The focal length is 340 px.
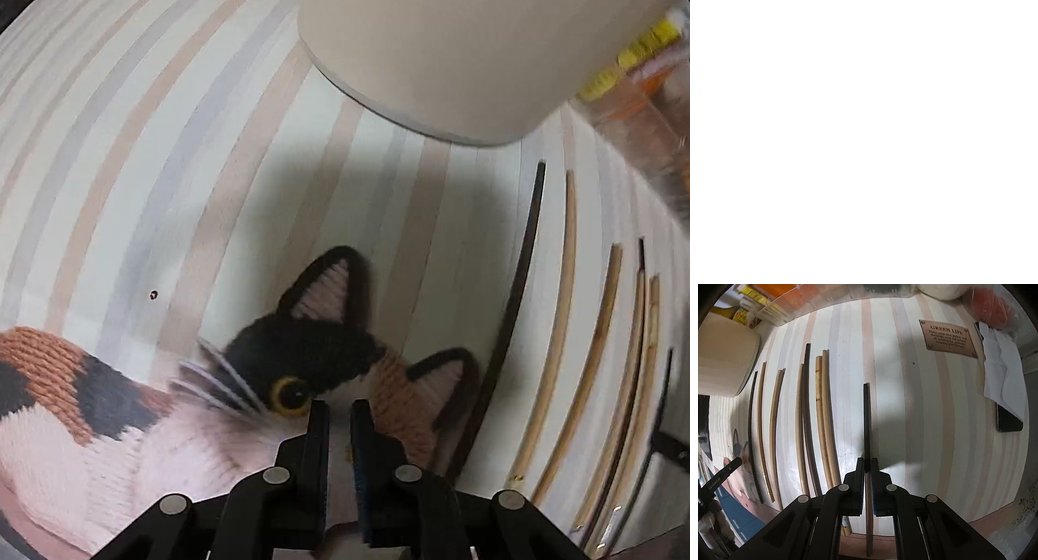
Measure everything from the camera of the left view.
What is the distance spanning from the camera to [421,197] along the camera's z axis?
130 mm

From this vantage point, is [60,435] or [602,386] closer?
[60,435]

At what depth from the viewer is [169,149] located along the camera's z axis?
0.111 m

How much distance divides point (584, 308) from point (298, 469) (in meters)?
0.155

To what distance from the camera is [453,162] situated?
13.5cm

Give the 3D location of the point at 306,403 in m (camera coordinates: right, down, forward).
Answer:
(-0.014, 0.044, 0.112)

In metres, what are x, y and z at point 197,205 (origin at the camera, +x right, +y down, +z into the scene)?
(-0.053, -0.028, 0.111)

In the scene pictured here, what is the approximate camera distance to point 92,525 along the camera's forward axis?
8.2 centimetres

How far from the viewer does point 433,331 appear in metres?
0.123

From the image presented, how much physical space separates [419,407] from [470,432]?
2.6cm

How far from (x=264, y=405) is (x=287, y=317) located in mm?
33

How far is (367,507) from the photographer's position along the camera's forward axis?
0.064m

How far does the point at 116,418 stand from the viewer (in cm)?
9.2

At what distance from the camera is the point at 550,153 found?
150 millimetres

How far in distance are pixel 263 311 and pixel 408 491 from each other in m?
0.077

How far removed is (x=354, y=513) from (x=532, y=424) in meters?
0.088

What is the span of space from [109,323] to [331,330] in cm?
8.3

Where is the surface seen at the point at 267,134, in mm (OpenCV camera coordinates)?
(-30, -58, 120)

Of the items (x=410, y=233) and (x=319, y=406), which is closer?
(x=319, y=406)

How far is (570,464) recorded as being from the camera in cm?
12.4

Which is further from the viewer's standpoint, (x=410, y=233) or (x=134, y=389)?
(x=410, y=233)
